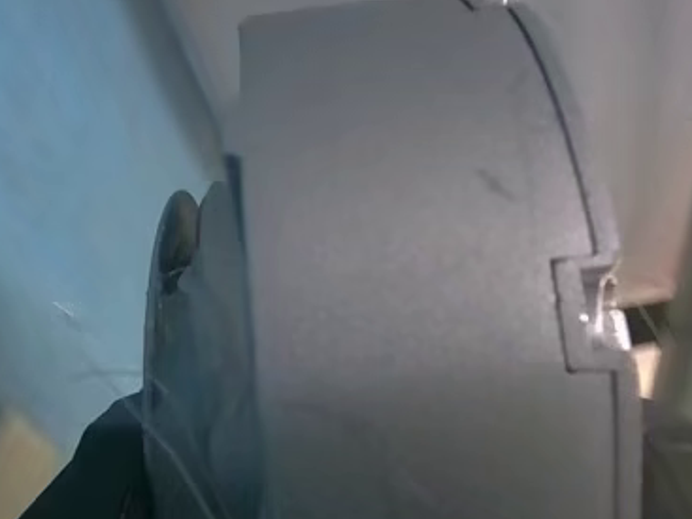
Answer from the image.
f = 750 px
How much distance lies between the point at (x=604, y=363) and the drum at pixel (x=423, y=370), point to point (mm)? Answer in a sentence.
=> The vector from the point at (x=604, y=363) to the drum at pixel (x=423, y=370) has a length of 15 mm.
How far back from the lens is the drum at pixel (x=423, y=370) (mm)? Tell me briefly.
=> The drum at pixel (x=423, y=370) sits 64 mm from the camera.
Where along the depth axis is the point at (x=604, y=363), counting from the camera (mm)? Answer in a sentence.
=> The point at (x=604, y=363) appears at a camera distance of 63 mm.
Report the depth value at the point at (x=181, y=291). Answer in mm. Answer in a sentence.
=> The distance between the camera and the point at (x=181, y=291) comes out to 76 mm.
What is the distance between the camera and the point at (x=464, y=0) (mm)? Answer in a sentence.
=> The range from the camera to the point at (x=464, y=0) is 81 mm.
